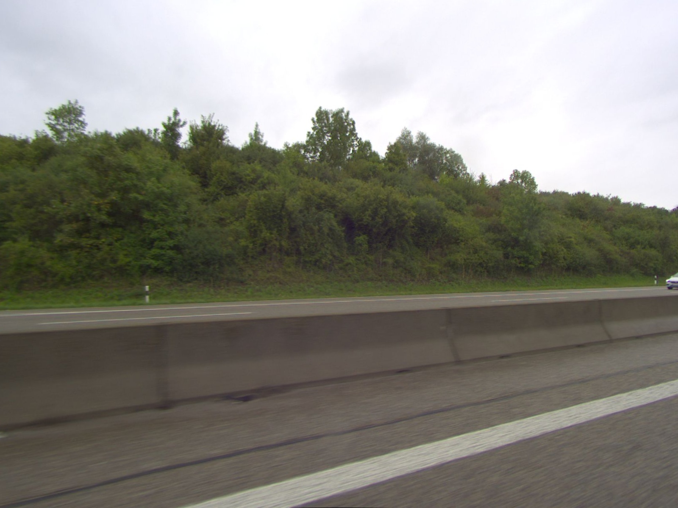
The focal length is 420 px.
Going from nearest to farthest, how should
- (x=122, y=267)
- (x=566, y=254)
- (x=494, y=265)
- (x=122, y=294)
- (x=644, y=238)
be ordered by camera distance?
(x=122, y=294) < (x=122, y=267) < (x=494, y=265) < (x=566, y=254) < (x=644, y=238)

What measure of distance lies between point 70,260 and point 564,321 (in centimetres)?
2607

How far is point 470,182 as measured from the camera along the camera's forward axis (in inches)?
2207

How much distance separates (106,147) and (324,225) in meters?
15.1

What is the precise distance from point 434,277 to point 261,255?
47.6 ft

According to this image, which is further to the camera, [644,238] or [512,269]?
[644,238]

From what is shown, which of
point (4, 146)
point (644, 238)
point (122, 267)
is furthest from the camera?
point (644, 238)

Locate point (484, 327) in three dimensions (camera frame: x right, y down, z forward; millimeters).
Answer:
(2344, 1137, 6681)

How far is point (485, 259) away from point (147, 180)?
2915 centimetres

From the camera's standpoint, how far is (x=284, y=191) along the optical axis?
3073 centimetres

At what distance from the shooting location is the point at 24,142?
33314 mm

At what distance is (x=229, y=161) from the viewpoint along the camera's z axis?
3777 centimetres

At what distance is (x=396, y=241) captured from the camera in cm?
3641

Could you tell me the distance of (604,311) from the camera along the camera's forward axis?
27.2ft

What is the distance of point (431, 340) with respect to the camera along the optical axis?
239 inches

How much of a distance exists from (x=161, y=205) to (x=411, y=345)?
81.8 feet

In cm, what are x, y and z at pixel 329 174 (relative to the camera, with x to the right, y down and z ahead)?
(-104, -854, 4648)

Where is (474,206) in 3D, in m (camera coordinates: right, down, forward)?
(16.37, -5.50, 50.30)

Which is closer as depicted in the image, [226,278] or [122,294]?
[122,294]

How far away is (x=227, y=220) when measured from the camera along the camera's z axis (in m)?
33.1

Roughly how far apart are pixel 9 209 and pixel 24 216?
2.19m

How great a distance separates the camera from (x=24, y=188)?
27.5 m

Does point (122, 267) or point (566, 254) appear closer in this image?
point (122, 267)
